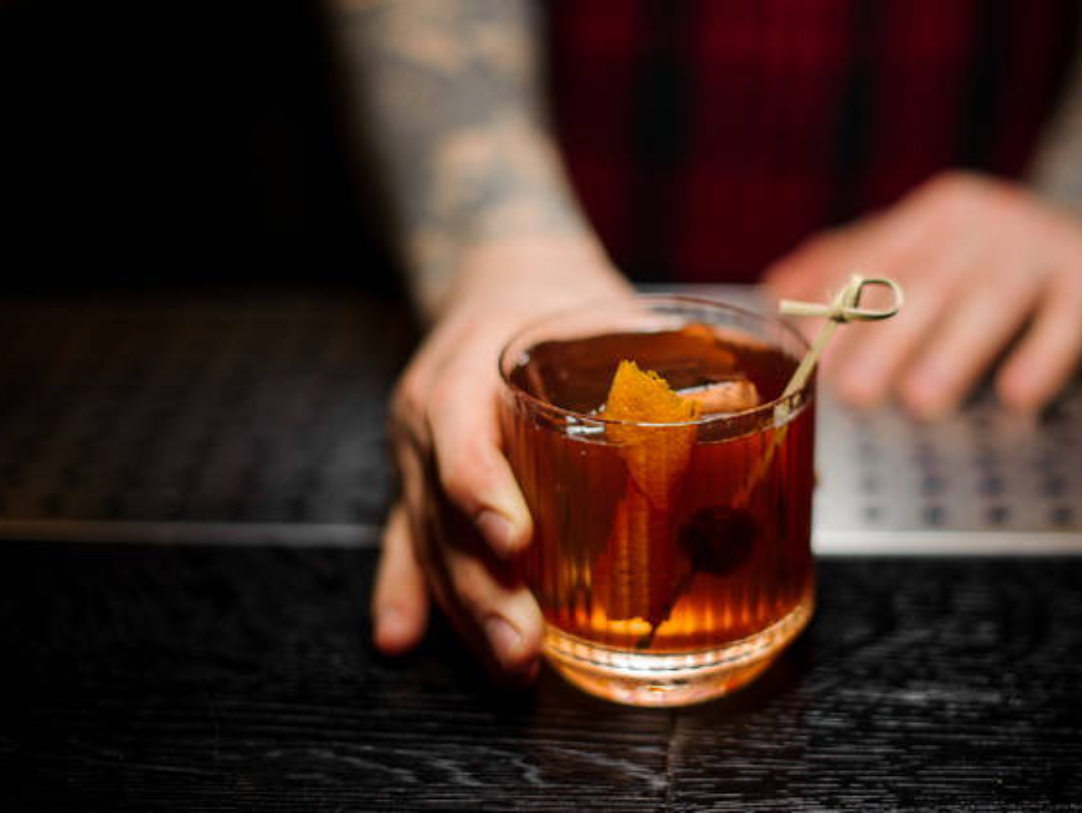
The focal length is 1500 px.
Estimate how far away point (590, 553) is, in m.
0.386
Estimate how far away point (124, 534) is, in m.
0.500
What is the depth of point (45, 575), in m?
0.475
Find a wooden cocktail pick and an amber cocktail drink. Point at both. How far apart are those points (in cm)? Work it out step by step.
Wooden cocktail pick: at (734, 521), depth ≈ 38.2 cm
Amber cocktail drink: at (663, 494), depth ≈ 37.4 cm
Difference across the image ≈ 1.9 cm
Depth difference = 38.2 - 37.4 = 0.8 cm
Distance = sqrt(difference across the image^2 + depth difference^2) = sqrt(1.9^2 + 0.8^2) = 2.1 cm
